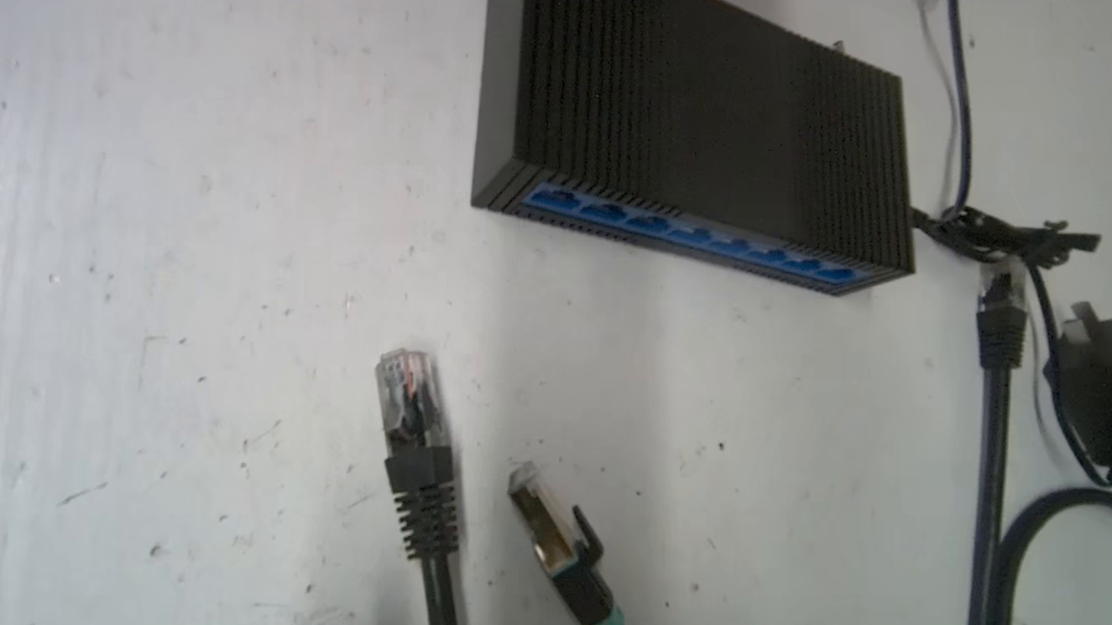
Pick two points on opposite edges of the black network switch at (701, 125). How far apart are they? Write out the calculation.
True size ≈ 7.0 cm
Opposite edges: (670, 250), (731, 5)
Size in the image = √((731 - 670)² + (250 - 5)²) = 252 px
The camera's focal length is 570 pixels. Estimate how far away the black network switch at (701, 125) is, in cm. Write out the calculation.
Distance = focal length · true size / size in the image = 570 · 7.0 / 252 = 15.8 cm
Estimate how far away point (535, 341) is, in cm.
15.6
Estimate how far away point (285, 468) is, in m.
0.128
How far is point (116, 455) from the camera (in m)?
0.117
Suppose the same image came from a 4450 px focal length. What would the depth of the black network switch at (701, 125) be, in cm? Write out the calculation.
Distance = focal length · true size / size in the image = 4450 · 7.0 / 252 = 123.6 cm
